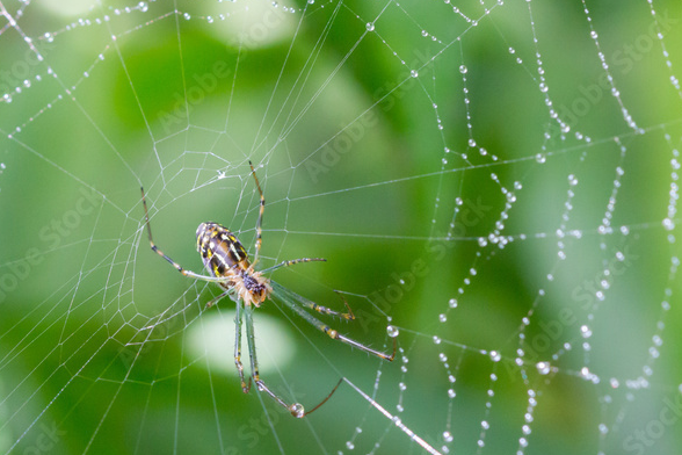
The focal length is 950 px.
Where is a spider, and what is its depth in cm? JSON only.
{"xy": [256, 294], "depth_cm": 7.8}
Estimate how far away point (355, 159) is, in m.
0.074
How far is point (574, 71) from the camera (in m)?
0.070
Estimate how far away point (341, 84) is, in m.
0.074
